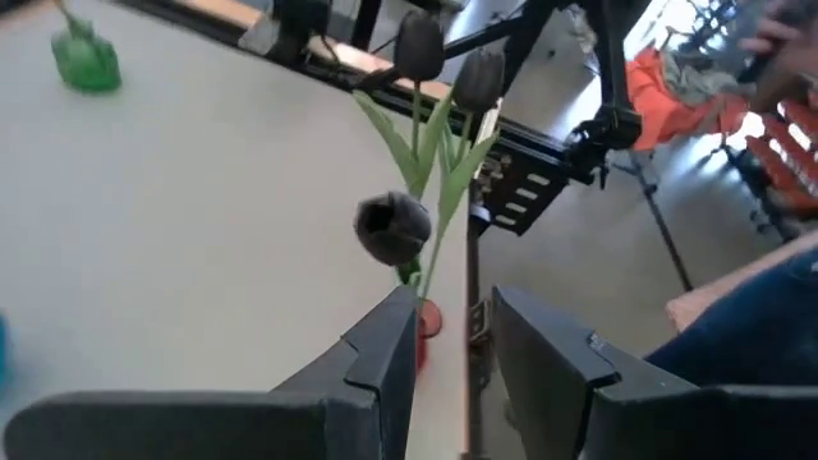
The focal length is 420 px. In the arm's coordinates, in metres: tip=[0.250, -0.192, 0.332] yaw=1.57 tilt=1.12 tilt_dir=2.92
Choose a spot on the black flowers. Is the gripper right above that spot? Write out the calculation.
Black flowers: pixel (398, 229)
Going straight down, the gripper lands: below the image
Gap right in the image ~ 0.000 m
Gap up in the image ~ 0.060 m
Image right, in the arm's axes = (cos(yaw), sin(yaw)) = (cos(1.57), sin(1.57)) = (0.001, 1.000)
Image up, in the arm's axes = (-sin(yaw), cos(yaw)) = (-1.000, 0.001)
Move = gap right * image right + gap up * image up = 0.000 * (0.001, 1.000) + 0.060 * (-1.000, 0.001) = (-0.060, 0.000) m
Goal = tip + move = (0.250, -0.192) + (-0.060, 0.000) = (0.190, -0.192) m
Length of the move = sqrt((-0.060)**2 + 0.000**2) = 0.060 m
Lined up (within 0.02 m)? 0.060 >= 0.02, so no
